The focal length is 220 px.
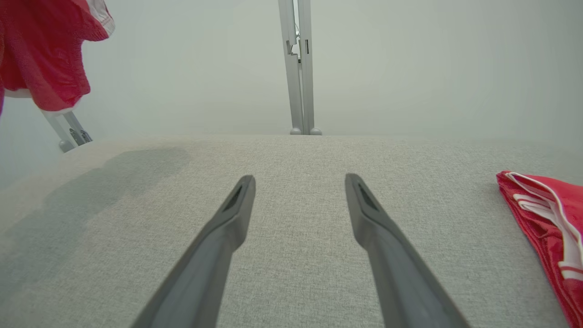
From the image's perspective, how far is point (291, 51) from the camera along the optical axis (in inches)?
24.70

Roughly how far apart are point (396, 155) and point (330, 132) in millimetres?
401

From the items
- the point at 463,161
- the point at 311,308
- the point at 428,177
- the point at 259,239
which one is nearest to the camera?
the point at 311,308

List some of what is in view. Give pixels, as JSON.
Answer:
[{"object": "hanging garment", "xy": [40, 55]}]

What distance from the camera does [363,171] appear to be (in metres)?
0.33

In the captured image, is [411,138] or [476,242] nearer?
[476,242]

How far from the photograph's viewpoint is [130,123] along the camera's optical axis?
0.91 meters

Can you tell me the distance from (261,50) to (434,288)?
27.41 inches

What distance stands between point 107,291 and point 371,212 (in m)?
0.27

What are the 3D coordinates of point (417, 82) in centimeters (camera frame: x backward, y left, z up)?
(-60.0, -34.6, 21.9)

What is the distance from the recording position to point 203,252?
6.9 centimetres

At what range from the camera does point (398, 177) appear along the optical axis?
1.008 ft

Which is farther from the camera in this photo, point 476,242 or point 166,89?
point 166,89

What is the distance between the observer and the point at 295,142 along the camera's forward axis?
1.399 feet

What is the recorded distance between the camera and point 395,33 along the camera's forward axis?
0.55m

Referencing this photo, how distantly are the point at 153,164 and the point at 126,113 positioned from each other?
0.67 metres

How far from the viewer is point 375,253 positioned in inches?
2.92

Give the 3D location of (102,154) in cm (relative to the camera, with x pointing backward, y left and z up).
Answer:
(-46.3, 39.5, 1.8)
